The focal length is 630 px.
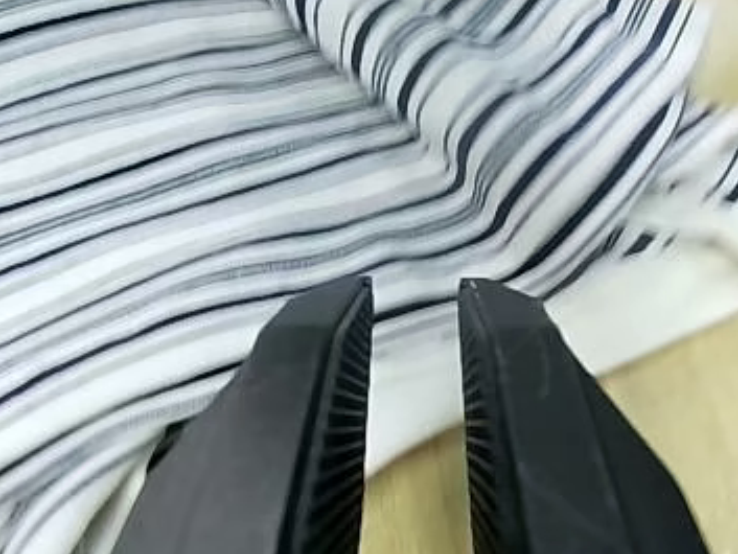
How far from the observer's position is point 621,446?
0.198 feet

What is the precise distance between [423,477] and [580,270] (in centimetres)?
6.0

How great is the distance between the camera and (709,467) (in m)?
0.13

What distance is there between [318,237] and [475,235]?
3.8cm

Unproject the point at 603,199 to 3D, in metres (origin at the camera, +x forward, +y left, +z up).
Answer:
(0.145, -0.056, 0.018)

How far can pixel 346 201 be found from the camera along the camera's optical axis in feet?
0.52

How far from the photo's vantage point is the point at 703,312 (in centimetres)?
14.1

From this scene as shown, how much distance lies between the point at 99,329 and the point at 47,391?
0.053 ft

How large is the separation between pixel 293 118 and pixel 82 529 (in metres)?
0.11

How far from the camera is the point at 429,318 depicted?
0.14m

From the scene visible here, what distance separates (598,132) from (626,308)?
0.04 meters

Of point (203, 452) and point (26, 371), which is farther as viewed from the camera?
point (26, 371)

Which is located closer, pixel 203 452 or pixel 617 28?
pixel 203 452

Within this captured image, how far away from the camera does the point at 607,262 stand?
0.481ft

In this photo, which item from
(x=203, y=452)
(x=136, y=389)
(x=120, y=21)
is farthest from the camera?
(x=120, y=21)

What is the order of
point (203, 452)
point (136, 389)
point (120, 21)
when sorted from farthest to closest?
point (120, 21), point (136, 389), point (203, 452)

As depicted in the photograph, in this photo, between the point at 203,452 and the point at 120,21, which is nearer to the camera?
the point at 203,452

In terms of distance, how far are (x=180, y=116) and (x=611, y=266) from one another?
11.8cm

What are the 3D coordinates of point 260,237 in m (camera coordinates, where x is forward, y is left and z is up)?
(0.155, 0.026, 0.010)

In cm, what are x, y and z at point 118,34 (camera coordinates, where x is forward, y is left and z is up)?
(18.8, 7.1, 6.9)

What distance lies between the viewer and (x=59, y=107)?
0.18 meters

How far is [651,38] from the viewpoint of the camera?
16.8 cm

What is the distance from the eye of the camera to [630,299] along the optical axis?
0.470ft
